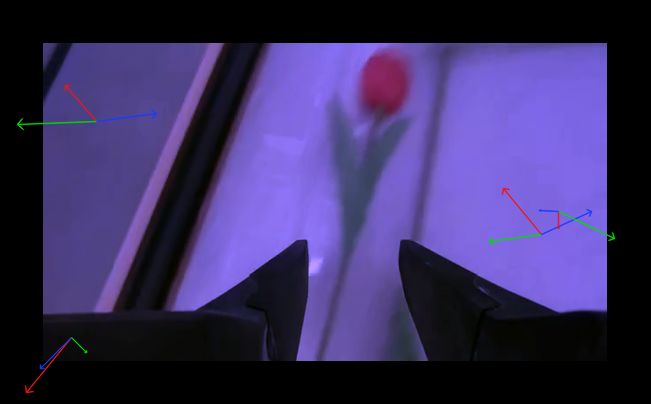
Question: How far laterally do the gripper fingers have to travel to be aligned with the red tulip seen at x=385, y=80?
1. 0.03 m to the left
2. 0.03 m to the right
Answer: 2. 0.03 m to the right

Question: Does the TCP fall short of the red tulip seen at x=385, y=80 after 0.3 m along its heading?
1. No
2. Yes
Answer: 1. No

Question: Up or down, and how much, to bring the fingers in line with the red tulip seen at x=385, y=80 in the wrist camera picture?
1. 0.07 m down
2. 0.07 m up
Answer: 2. 0.07 m up

